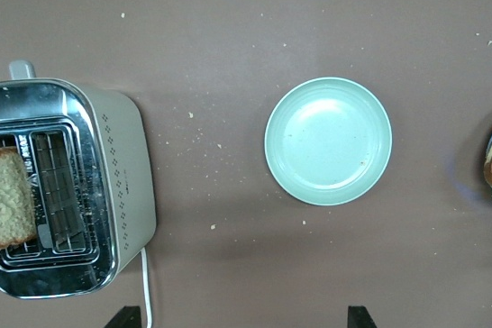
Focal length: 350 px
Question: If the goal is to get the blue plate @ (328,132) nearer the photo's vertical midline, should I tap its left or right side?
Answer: right

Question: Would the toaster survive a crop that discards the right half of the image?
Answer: yes

